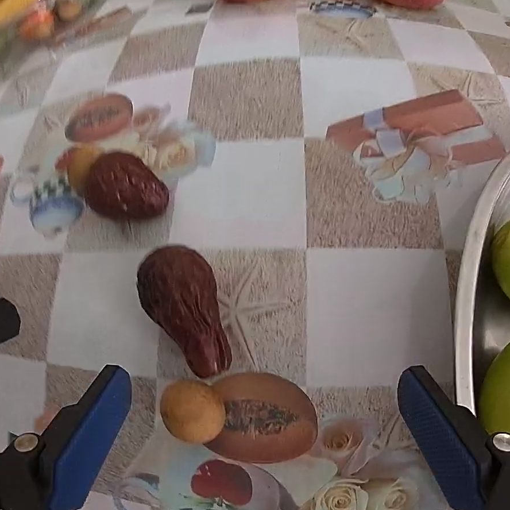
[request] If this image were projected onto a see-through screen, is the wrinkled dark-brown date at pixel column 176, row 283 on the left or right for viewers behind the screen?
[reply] right
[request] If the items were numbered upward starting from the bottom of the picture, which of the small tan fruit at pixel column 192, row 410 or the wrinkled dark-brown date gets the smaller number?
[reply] the small tan fruit
